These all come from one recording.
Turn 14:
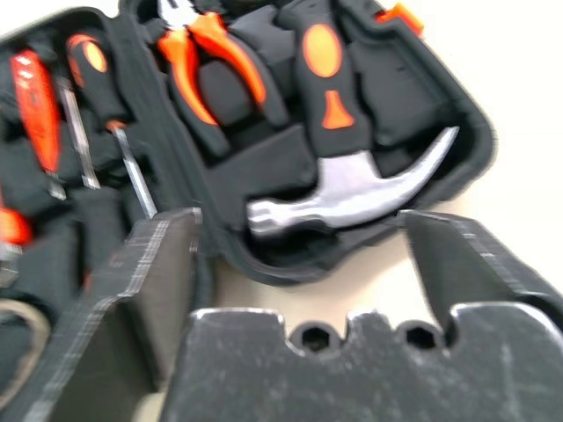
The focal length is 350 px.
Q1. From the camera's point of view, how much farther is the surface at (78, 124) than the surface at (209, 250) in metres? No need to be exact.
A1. Estimated 0.05 m.

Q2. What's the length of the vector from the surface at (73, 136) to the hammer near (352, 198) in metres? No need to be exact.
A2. Straight line: 0.17 m.

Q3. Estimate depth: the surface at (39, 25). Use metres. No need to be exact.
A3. 0.22 m from the camera.

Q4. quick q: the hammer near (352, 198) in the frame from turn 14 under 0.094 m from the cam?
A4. no

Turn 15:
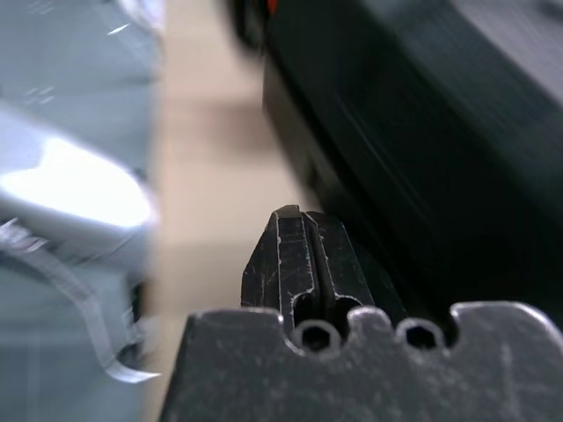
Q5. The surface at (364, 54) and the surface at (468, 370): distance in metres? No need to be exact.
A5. That's roughly 0.07 m.

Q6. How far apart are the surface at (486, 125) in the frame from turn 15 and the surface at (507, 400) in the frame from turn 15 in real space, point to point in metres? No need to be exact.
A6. The distance is about 0.05 m.

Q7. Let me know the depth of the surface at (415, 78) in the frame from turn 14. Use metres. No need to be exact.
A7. 0.18 m.

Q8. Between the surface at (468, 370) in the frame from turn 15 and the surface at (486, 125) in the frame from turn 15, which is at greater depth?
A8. The surface at (486, 125) in the frame from turn 15 is further.

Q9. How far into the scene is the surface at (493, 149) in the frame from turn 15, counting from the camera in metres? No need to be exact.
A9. The surface at (493, 149) in the frame from turn 15 sits about 0.07 m away.

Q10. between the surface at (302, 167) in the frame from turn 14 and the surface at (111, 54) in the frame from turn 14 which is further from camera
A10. The surface at (111, 54) in the frame from turn 14 is further.

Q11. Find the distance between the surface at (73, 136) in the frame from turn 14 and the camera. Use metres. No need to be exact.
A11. Somewhere near 0.21 m.

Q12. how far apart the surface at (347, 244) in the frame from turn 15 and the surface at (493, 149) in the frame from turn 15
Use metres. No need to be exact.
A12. Around 0.03 m, point to point.

